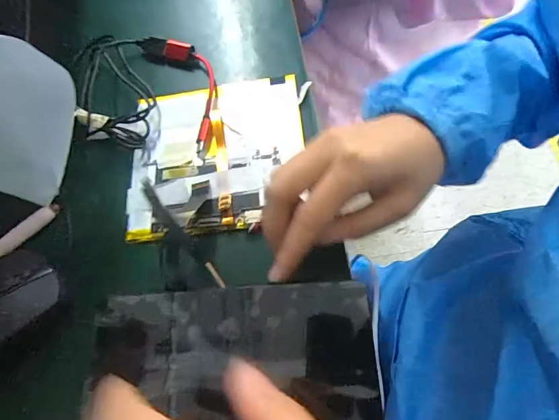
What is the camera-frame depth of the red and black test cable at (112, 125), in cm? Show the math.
Edges: (78, 98), (217, 98)
Actual size parallel to the image plane ≈ 11.4 cm
Size in pixels = 217 - 78 = 139 px
Focal length ≈ 390 px
Depth = focal length × actual size / size in pixels = 390 × 11.4 / 139 = 32.0 cm
